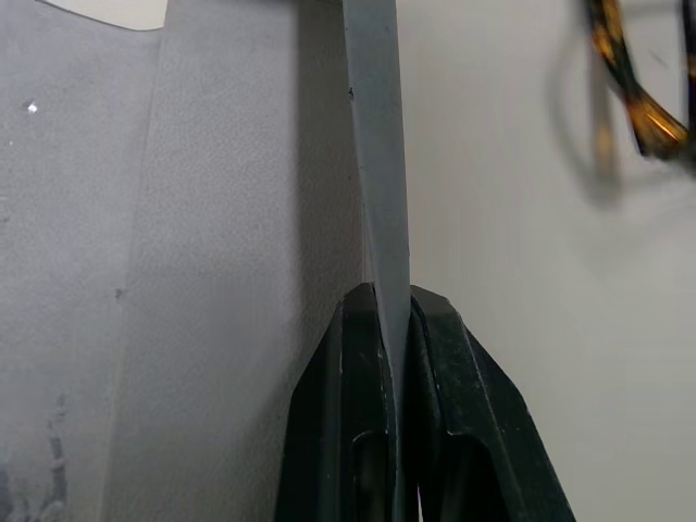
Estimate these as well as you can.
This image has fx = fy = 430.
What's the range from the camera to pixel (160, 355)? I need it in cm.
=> Approximately 9cm.
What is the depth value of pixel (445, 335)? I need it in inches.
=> 3in or so.
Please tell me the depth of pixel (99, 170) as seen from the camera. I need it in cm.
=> Pixel (99, 170) sits about 11cm away.
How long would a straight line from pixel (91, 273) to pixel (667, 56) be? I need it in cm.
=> About 17cm apart.
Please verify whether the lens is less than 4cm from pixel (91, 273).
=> nope
